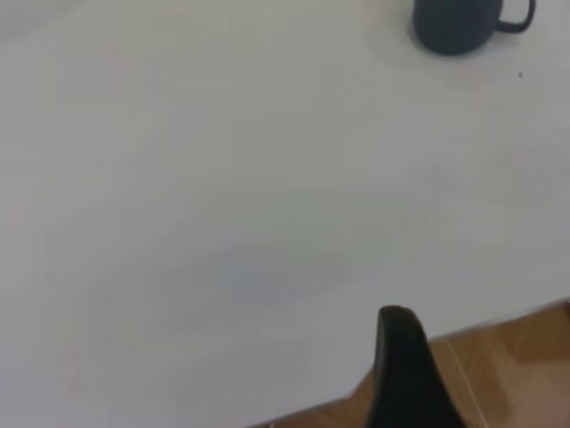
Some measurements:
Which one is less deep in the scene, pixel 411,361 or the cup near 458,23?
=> pixel 411,361
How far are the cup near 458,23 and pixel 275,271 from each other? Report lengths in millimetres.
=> 312
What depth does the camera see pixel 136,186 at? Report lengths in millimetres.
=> 552
